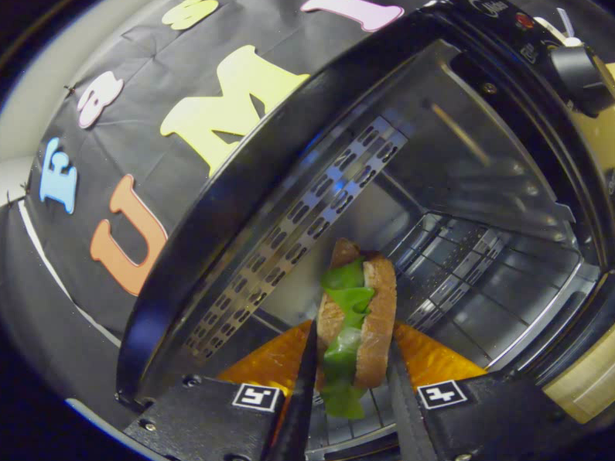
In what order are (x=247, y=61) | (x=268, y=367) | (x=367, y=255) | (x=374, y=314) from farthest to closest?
1. (x=247, y=61)
2. (x=367, y=255)
3. (x=374, y=314)
4. (x=268, y=367)

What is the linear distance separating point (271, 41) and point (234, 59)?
0.372 feet

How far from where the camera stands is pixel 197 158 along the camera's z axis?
0.530m

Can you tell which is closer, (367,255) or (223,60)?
(367,255)

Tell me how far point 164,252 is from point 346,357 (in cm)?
8.9

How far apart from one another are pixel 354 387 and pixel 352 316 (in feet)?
0.137

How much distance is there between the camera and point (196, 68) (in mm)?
495

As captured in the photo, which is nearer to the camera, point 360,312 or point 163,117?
point 360,312

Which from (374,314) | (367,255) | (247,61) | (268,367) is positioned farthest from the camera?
(247,61)

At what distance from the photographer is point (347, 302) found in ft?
0.373

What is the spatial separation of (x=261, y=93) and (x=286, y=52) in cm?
15.1

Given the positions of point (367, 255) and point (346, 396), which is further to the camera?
point (367, 255)

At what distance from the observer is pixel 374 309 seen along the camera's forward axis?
0.352 feet

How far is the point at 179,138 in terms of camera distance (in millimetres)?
530

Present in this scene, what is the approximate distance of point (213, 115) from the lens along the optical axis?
0.516 meters

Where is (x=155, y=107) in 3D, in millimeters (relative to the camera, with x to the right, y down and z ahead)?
(-444, -383, 521)

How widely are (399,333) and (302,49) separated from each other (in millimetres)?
668

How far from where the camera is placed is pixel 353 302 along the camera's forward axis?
113 mm

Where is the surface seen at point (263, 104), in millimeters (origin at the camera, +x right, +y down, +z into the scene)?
(-111, -326, 501)

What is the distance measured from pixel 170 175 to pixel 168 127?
158 mm

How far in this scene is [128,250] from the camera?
1.728 feet

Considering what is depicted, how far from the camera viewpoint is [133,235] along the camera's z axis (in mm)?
527

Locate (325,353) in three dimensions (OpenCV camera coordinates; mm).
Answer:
(7, 66, 103)
